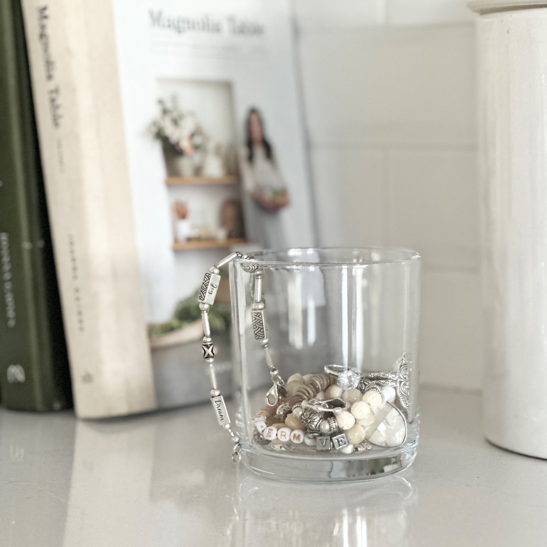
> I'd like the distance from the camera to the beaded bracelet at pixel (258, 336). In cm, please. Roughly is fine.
That's 51 cm.
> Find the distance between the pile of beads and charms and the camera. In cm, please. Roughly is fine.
Depth: 48 cm.
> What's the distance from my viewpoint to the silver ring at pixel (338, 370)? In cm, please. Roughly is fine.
Its depth is about 51 cm.
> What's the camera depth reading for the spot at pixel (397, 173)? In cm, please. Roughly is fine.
I'd say 64 cm.
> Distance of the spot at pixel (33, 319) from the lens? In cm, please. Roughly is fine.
Depth: 59 cm.
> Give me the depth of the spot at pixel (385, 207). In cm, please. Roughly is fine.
It's about 65 cm away.
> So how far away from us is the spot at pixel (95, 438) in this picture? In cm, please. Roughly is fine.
The camera is 56 cm from the spot at pixel (95, 438).
